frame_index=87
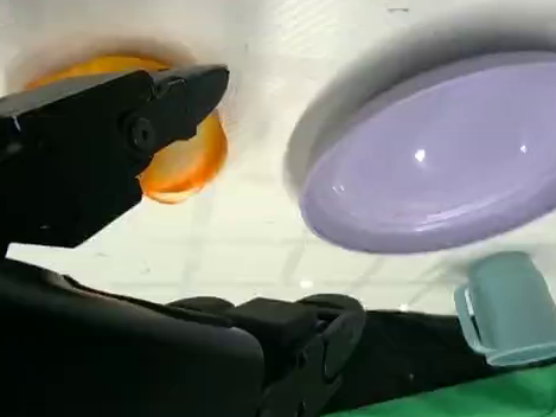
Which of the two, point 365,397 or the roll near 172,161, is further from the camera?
Point 365,397, it's more distant.
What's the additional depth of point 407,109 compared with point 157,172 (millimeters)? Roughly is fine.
Roughly 36 millimetres farther from the camera.
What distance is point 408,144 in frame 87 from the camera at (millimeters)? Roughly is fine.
Approximately 292 millimetres.
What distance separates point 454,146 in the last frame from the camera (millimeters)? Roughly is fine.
It's roughly 297 millimetres from the lens.
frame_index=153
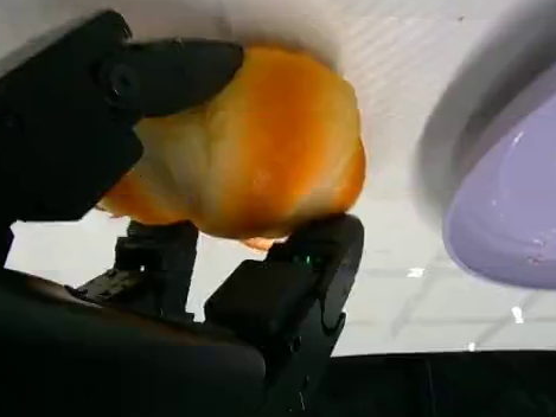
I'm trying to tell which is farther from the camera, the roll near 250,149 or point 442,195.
Probably point 442,195.
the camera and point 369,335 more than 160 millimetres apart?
yes
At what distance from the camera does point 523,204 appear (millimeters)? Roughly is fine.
It's 213 millimetres away.
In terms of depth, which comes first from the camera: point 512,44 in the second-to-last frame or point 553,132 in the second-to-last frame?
Point 512,44 in the second-to-last frame, by the look of it.
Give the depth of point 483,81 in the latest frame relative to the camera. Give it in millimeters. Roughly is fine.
161 millimetres.
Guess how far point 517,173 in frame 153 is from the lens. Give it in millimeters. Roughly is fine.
I'd estimate 194 millimetres.
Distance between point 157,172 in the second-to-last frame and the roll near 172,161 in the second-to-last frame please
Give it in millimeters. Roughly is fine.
Approximately 9 millimetres.
